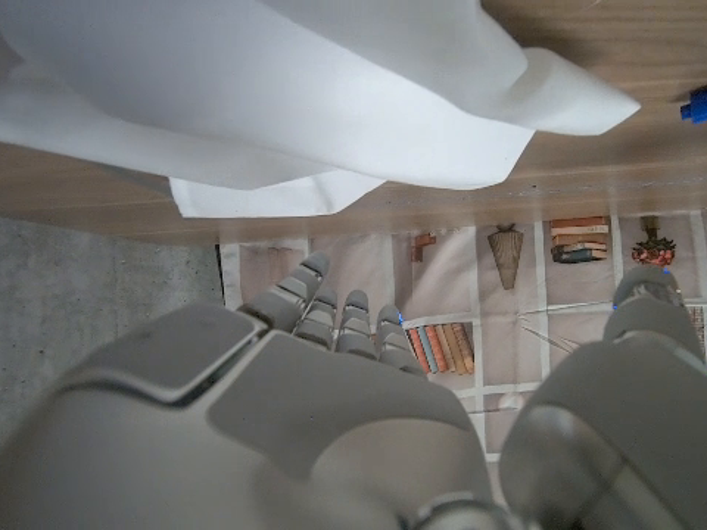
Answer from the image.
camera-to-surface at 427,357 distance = 707 millimetres
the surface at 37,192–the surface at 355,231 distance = 451 millimetres
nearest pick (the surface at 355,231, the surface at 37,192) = the surface at 37,192
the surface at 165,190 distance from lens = 362 millimetres
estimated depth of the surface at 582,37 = 146 millimetres
